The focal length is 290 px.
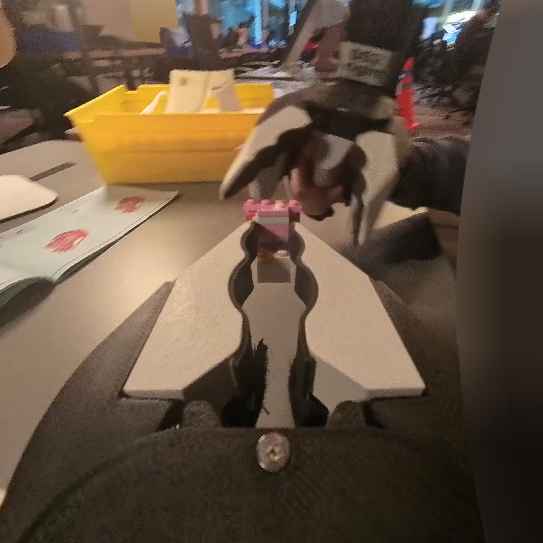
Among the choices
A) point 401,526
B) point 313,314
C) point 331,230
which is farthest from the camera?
point 331,230

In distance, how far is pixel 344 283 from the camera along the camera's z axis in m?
0.094

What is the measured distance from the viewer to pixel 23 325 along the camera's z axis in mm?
226

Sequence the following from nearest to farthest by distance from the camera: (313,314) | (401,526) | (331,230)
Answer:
(401,526) < (313,314) < (331,230)

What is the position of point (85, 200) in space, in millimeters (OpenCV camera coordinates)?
(-251, -97, 392)

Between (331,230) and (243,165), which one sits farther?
(331,230)

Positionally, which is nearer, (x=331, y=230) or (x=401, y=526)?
(x=401, y=526)

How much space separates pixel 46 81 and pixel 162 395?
3.083 m

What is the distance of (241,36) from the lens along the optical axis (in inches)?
178.96

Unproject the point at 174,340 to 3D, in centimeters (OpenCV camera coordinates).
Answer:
(-2.5, 1.7, 7.7)

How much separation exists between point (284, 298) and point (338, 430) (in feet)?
0.635

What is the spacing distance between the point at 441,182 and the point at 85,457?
352 mm

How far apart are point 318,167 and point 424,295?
0.470 ft

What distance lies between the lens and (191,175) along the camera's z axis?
17.04 inches

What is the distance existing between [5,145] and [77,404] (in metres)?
3.569

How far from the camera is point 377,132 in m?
0.201

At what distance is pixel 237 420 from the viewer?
0.172 meters

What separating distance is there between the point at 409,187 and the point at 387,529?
316mm

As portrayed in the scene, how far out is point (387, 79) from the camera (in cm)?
22.0

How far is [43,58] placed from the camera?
5.606ft

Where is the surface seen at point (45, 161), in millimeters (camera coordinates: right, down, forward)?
(-408, -201, 521)

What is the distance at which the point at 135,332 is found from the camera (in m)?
0.079
